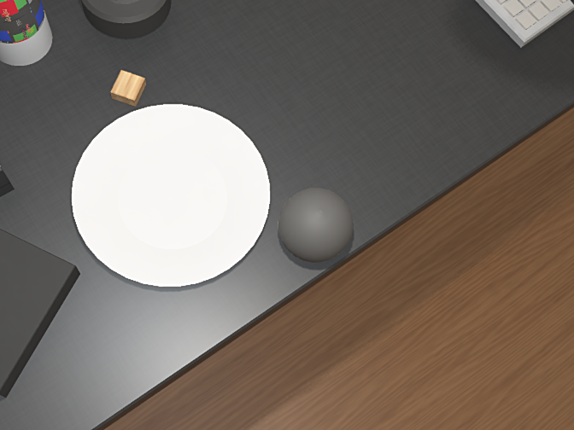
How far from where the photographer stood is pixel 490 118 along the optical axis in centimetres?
79.2

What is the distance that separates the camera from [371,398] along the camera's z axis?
1.450 meters

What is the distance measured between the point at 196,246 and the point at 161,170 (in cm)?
8.3

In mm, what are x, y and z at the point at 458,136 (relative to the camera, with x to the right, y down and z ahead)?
(170, -78, 781)

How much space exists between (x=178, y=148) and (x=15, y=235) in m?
0.166

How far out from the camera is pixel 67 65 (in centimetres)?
76.9

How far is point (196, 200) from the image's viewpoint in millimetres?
729

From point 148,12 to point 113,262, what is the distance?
0.247 m

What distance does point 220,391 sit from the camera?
56.34 inches

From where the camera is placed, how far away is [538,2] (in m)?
0.825

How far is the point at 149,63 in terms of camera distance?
30.63 inches

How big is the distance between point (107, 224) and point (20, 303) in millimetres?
101

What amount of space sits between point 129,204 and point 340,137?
0.212 metres

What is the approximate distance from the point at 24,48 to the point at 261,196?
0.263 metres

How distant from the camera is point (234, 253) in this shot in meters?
0.702

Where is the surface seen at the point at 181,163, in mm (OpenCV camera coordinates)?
(-99, -49, 740)

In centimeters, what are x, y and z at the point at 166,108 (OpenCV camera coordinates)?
(-11.4, -10.0, 74.3)

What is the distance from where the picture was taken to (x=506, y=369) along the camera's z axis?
1492 millimetres
